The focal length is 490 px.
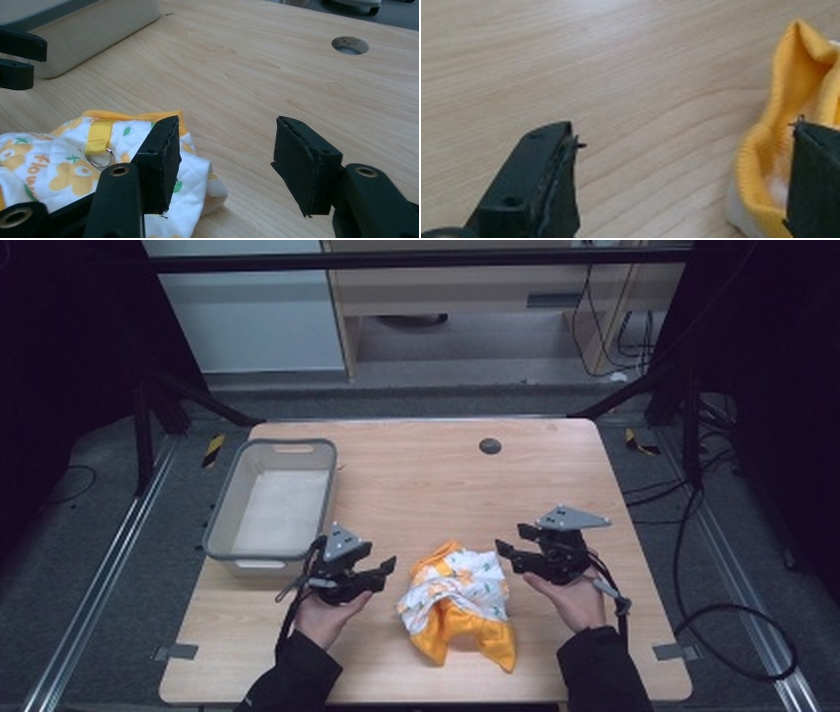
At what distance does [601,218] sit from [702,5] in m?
0.148

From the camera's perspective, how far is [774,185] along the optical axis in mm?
181

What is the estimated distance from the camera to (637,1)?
0.922 feet

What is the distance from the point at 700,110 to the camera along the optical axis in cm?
23.2

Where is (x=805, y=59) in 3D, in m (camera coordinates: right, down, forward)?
(0.073, -0.025, 0.204)

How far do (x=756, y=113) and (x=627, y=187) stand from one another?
0.248ft

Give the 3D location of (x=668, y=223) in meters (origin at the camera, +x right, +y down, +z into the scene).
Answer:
(0.015, 0.042, 0.194)

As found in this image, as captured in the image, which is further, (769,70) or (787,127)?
(769,70)

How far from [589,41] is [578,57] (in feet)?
0.043

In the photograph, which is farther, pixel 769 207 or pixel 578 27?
pixel 578 27

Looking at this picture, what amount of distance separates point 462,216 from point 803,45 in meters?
0.156

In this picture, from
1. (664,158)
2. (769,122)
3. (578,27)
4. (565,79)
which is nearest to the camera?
(769,122)

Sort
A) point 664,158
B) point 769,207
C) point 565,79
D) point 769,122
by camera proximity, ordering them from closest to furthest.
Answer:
point 769,207
point 769,122
point 664,158
point 565,79

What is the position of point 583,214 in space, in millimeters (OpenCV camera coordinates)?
(-19, 38, 193)

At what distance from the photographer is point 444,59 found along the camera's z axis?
240 mm

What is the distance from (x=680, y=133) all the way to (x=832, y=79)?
0.237ft

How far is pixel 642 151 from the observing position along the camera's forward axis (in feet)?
0.705

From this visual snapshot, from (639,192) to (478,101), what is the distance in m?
0.086

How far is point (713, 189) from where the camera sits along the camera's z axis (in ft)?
0.673

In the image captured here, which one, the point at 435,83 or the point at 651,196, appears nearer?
the point at 651,196

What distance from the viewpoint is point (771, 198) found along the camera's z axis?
0.574 ft

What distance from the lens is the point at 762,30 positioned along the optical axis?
27.4 centimetres

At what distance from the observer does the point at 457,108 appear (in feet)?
0.727
